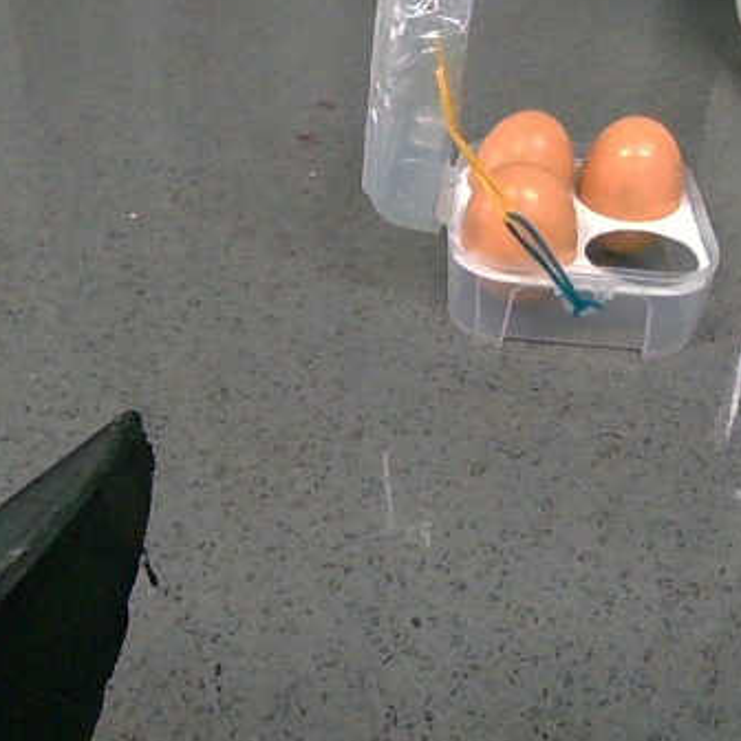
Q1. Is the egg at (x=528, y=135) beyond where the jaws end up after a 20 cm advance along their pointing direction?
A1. Yes.

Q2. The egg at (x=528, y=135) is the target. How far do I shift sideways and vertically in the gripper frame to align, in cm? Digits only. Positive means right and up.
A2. +3.1, -6.4

